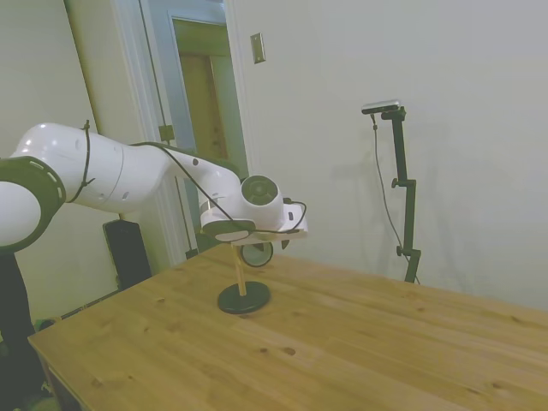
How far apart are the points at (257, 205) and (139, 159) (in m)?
0.223
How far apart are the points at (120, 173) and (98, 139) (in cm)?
5.4
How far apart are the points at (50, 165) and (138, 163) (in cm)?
11.9
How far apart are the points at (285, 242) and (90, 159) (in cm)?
55.3
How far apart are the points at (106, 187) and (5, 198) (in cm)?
13.8
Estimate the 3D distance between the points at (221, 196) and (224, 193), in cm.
0.9
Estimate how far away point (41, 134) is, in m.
0.428
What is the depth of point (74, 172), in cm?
44.3
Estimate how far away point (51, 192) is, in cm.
39.3
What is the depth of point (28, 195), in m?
0.363
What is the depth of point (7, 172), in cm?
35.4
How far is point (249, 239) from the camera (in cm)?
83.9
